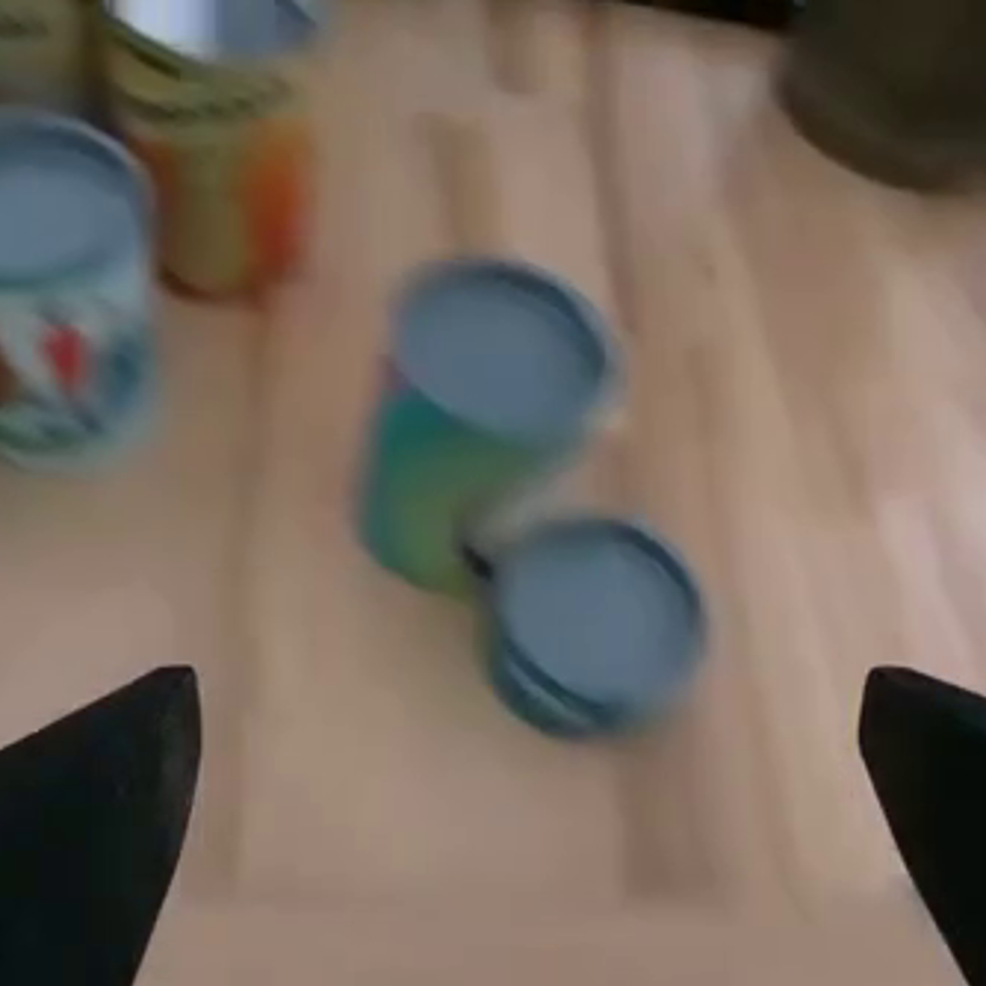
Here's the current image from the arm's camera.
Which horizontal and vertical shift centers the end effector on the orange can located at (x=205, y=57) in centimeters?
Left 8.4 cm, then up 9.0 cm.
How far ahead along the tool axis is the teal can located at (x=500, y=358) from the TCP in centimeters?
17.3 cm.
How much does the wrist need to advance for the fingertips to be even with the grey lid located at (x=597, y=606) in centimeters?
16.7 cm.
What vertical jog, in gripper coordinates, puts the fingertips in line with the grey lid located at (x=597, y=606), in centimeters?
Down 6.5 cm.
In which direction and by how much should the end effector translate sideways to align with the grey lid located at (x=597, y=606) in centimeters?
Right 3.2 cm.
